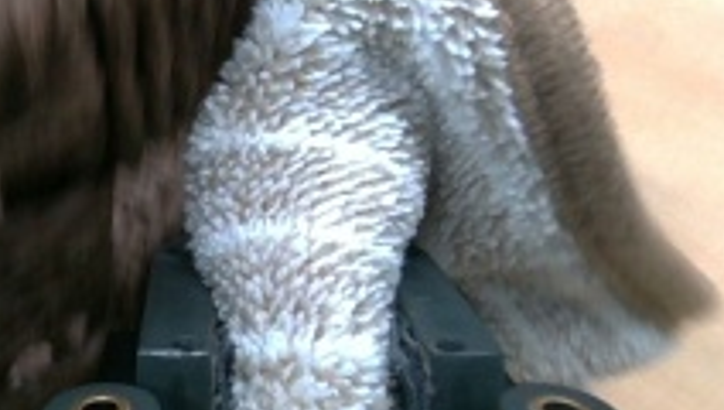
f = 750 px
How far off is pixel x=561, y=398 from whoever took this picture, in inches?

3.0

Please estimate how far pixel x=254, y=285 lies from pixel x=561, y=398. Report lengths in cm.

3.4

